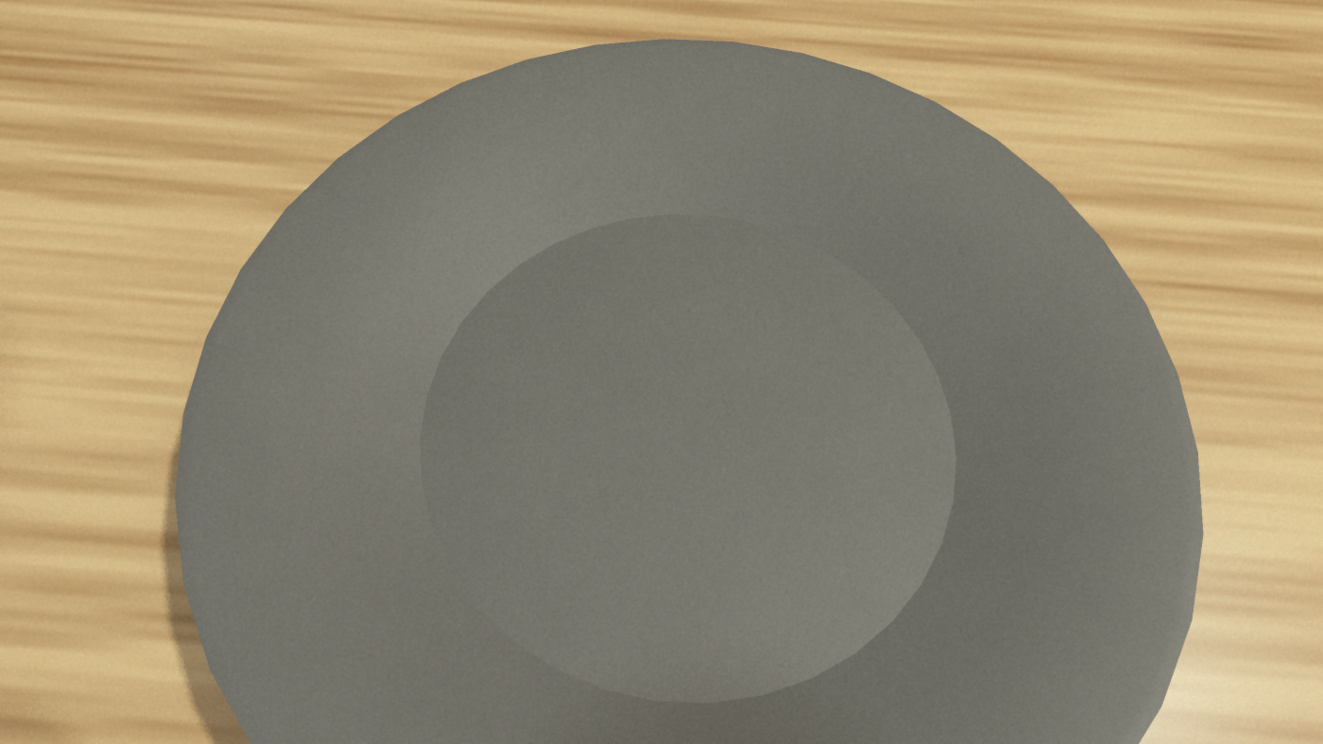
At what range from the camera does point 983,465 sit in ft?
0.683

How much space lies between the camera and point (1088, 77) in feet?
0.896

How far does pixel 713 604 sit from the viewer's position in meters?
0.195

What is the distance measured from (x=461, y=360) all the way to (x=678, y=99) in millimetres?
87

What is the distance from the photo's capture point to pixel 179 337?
226 mm

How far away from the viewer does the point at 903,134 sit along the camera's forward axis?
239mm

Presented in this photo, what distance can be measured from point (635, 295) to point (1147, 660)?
0.129 meters

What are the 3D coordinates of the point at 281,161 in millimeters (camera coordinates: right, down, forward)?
(-99, -55, 252)

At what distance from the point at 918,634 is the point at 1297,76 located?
20.6cm

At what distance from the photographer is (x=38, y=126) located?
256 millimetres

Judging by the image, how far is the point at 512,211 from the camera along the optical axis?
23.5 centimetres

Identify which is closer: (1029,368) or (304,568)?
(304,568)

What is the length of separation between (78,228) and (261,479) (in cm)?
9.8

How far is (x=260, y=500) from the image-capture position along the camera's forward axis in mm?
191

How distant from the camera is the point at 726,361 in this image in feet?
0.727

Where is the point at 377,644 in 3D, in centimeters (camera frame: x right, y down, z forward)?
(-5.3, 5.1, 18.2)

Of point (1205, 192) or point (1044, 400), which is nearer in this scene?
point (1044, 400)

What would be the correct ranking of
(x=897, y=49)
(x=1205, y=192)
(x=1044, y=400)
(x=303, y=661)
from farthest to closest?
(x=897, y=49), (x=1205, y=192), (x=1044, y=400), (x=303, y=661)

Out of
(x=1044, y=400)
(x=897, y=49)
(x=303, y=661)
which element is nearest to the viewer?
(x=303, y=661)

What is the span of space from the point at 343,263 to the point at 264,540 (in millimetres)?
66

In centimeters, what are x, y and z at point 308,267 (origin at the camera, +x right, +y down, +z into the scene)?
(-7.9, -2.3, 21.6)

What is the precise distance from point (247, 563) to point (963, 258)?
0.552ft

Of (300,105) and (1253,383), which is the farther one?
(300,105)
